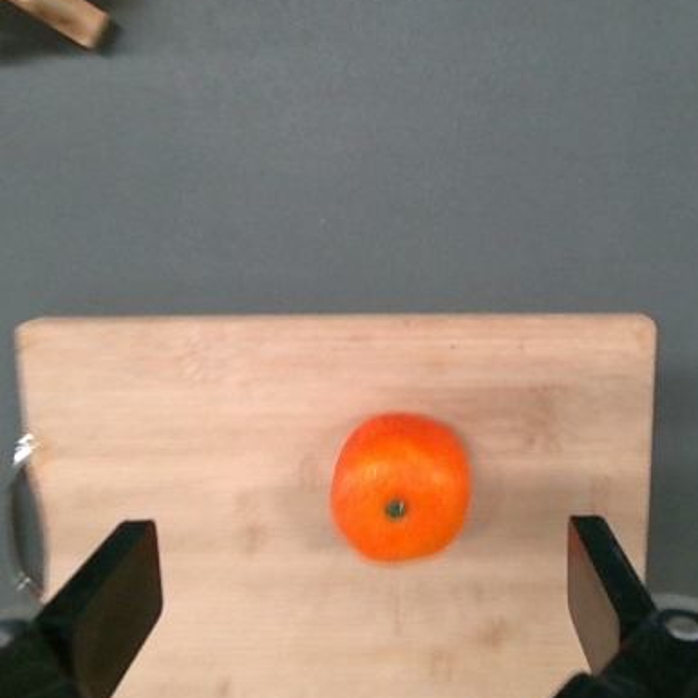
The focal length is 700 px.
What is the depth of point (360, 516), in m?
0.32
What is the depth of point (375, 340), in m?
0.36
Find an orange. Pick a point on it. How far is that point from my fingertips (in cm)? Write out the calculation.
Where the fingertips would meet: pixel (366, 563), depth ≈ 16.4 cm
Orange: pixel (400, 487), depth ≈ 31.4 cm
Ahead = object depth - fingertip depth = 31.4 - 16.4 = 15.0 cm
Right of the fingertips ≈ 0.6 cm
Down from the fingertips ≈ 2.2 cm
Total distance = √(ahead² + right² + down²) = √(15.0² + 0.6² + 2.2²) = 15.2 cm
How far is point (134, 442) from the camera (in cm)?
37.1
